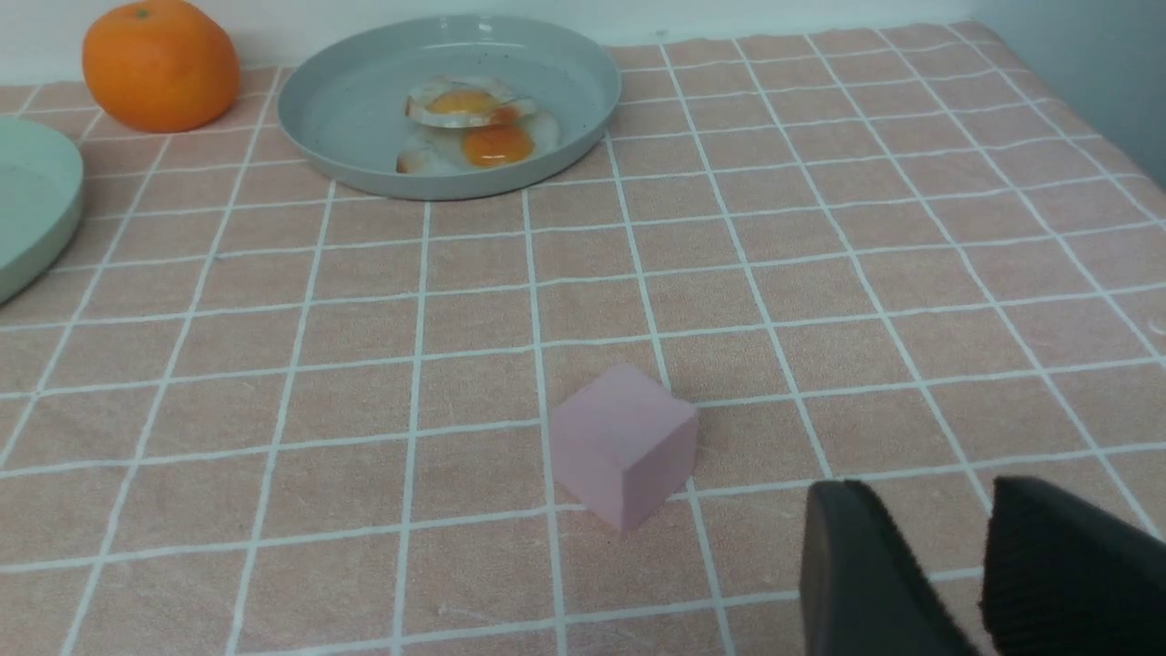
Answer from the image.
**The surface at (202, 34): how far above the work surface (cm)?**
4.7

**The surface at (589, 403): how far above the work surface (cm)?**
3.5

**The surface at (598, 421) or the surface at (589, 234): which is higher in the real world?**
surface at (598, 421)

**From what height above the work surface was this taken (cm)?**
23.2

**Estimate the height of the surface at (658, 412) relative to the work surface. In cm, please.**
3.5

